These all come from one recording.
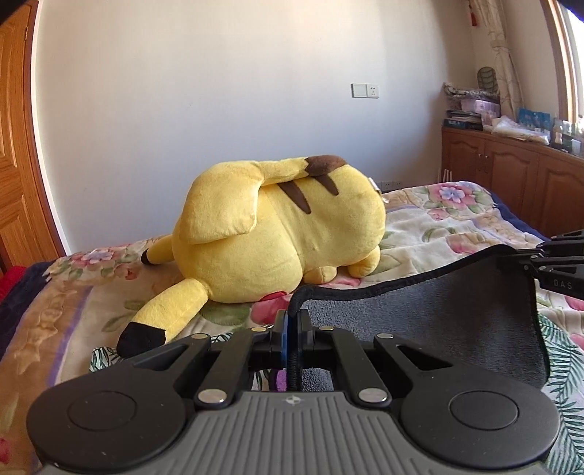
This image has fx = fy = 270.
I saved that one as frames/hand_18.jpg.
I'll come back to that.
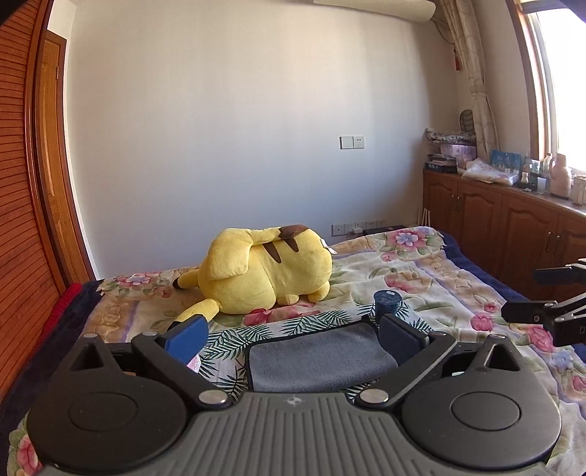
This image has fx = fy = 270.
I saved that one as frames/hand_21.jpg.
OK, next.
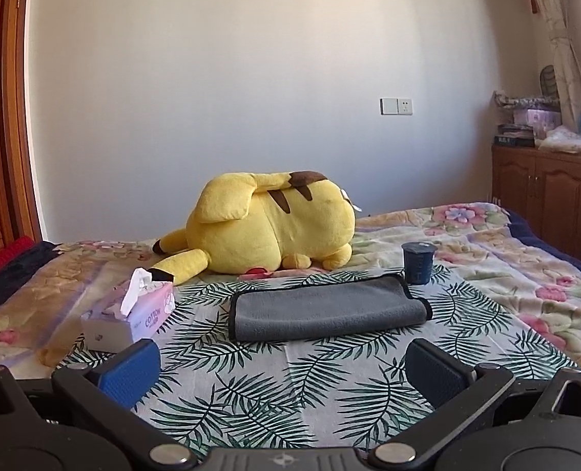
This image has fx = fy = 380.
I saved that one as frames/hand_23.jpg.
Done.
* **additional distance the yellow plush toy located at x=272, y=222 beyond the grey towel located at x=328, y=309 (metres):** 0.269
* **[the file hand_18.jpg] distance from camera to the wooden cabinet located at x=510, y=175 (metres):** 1.057
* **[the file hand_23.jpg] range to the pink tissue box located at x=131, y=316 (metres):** 0.477
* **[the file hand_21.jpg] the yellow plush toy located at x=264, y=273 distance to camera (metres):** 0.737
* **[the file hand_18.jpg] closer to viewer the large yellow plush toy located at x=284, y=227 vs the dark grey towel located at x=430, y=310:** dark grey towel
